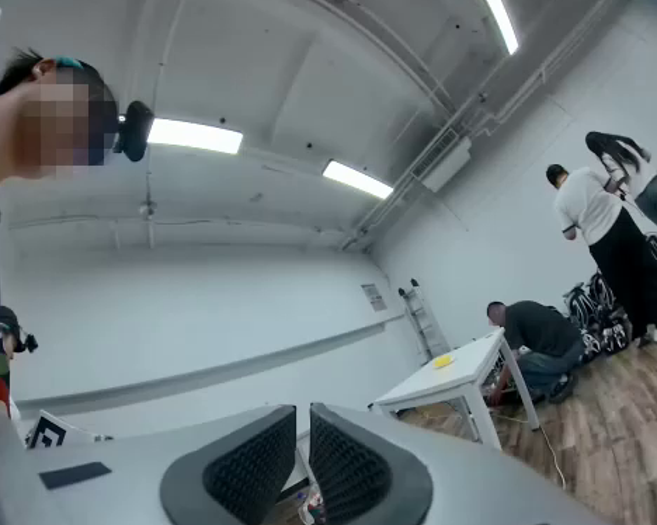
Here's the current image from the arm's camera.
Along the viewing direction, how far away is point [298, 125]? That's 234 centimetres.
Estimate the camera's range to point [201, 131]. The depth is 138 centimetres.
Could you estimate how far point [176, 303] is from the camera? About 186 centimetres from the camera.
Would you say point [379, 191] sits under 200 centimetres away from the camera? no
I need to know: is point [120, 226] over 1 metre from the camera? yes
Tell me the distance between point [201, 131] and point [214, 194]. Just about 105 centimetres.
